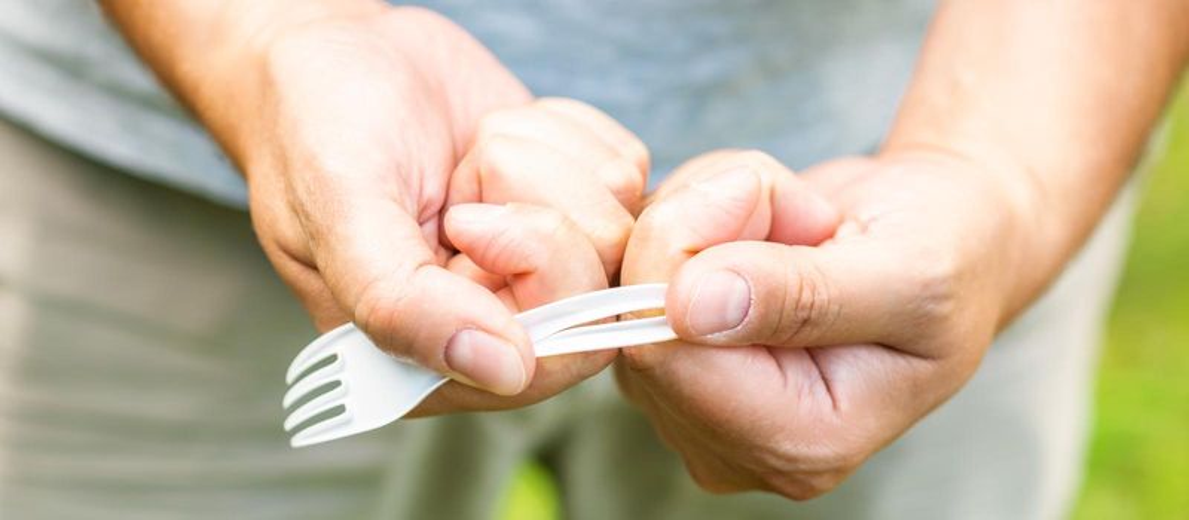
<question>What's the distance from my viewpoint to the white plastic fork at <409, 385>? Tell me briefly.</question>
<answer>Approximately 21.5 inches.</answer>
